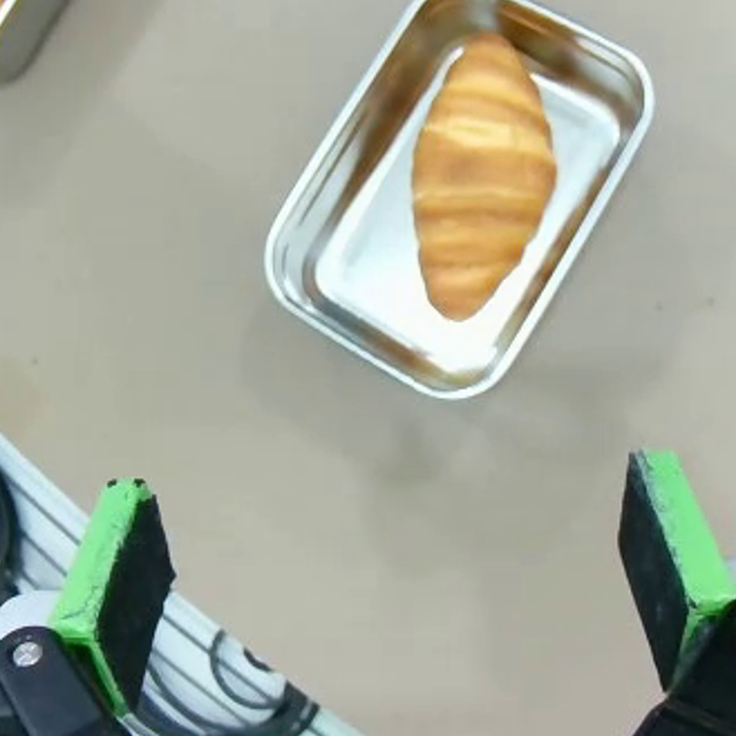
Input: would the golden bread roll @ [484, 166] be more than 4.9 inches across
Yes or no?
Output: no
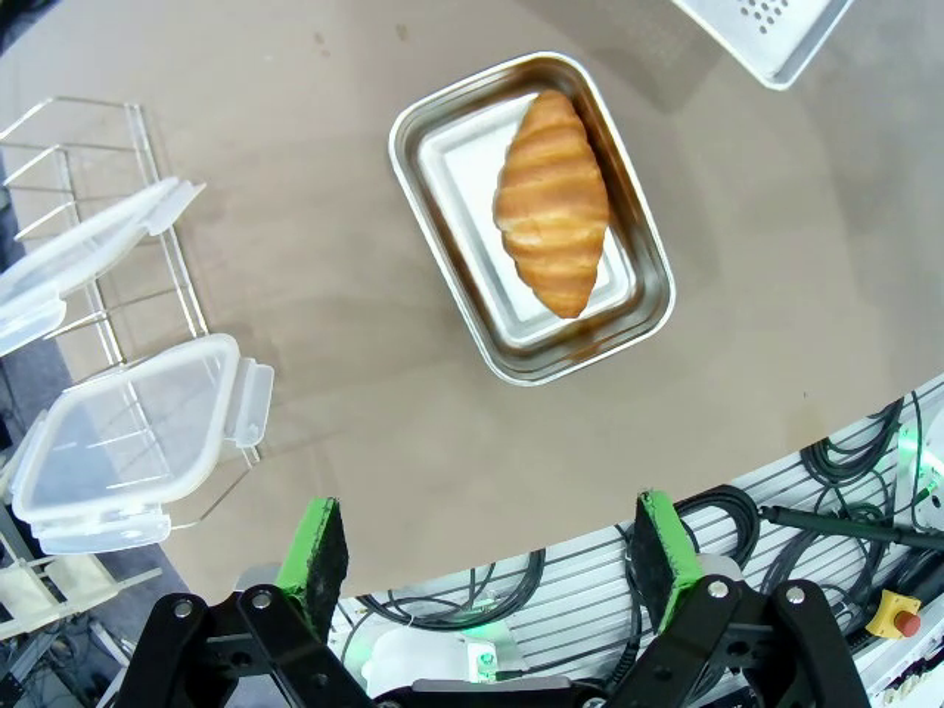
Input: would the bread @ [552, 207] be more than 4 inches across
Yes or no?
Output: no
